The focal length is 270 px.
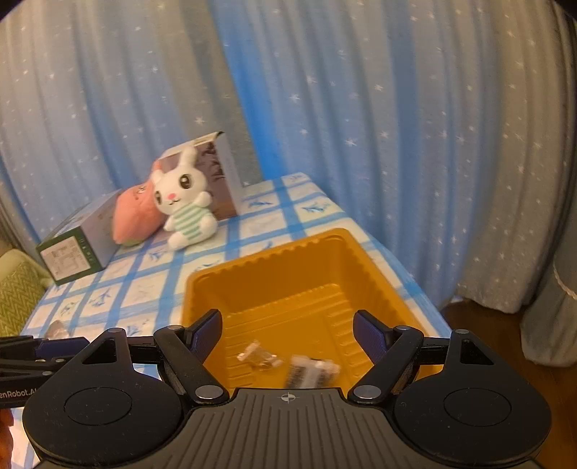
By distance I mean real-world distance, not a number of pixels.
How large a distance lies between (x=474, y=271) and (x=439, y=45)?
889mm

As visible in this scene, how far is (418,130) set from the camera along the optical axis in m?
0.65

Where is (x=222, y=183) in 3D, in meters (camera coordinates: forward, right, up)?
(0.552, -0.135, 0.141)

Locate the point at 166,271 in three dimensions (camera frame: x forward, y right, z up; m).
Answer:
(0.471, -0.224, -0.041)

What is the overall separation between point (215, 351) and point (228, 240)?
267 mm

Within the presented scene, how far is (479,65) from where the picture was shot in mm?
492

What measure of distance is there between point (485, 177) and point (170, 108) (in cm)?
104.1

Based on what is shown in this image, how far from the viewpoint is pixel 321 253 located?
0.34 m

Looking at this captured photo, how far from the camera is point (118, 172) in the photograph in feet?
2.66

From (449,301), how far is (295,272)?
1.06 metres

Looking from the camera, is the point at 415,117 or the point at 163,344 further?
the point at 415,117

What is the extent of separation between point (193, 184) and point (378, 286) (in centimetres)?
38.9

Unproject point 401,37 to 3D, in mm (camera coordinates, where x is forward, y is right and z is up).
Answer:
(495, 297, 550)

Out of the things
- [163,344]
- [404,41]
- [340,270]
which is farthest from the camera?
[404,41]

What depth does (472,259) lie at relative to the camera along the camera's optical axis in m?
0.93

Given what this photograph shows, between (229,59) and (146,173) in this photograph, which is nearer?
(229,59)

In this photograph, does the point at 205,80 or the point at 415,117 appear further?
the point at 415,117

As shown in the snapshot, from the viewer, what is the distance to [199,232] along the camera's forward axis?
507mm

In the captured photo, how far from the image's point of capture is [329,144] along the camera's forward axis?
691mm

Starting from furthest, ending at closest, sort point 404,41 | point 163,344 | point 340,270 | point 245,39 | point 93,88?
point 93,88 → point 245,39 → point 404,41 → point 340,270 → point 163,344

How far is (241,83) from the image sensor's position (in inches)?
25.13

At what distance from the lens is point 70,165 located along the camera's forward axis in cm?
74.8

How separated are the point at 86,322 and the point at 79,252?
21.2 centimetres
